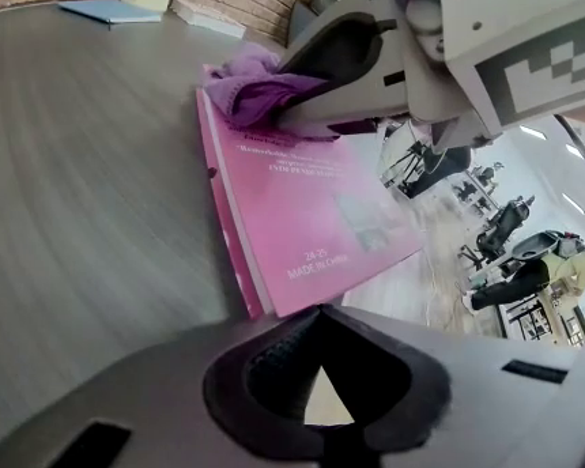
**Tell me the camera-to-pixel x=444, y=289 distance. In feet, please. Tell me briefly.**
Pixel x=444, y=289 lies at roughly 6 ft from the camera.

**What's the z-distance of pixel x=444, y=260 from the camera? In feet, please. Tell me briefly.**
Pixel x=444, y=260 has a depth from the camera of 7 ft.

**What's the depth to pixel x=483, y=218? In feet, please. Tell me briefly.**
The depth of pixel x=483, y=218 is 10 ft.

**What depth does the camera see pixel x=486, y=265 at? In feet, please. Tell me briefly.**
The estimated depth of pixel x=486, y=265 from the camera is 6 ft.

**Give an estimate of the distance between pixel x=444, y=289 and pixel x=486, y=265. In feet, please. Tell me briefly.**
Measured point to point, pixel x=444, y=289 and pixel x=486, y=265 are 3 ft apart.

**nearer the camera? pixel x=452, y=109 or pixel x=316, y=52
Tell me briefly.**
Between pixel x=452, y=109 and pixel x=316, y=52, the one closer to the camera is pixel x=452, y=109.

